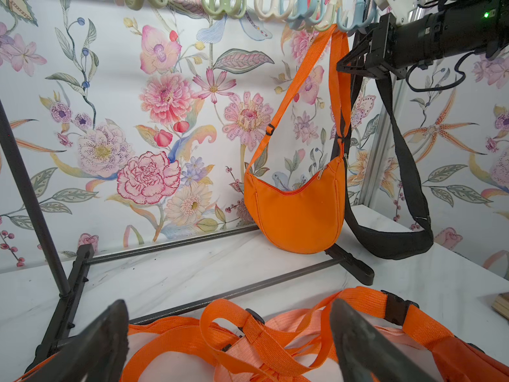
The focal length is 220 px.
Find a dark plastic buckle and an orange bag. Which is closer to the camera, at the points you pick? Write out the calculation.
Dark plastic buckle: at (398, 306), depth: about 34.6 cm
Orange bag: at (298, 218), depth: about 52.7 cm
Depths: 34.6 < 52.7
Closer: dark plastic buckle
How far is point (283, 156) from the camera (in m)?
0.675
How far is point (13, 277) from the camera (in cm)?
45.4
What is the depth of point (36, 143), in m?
0.449
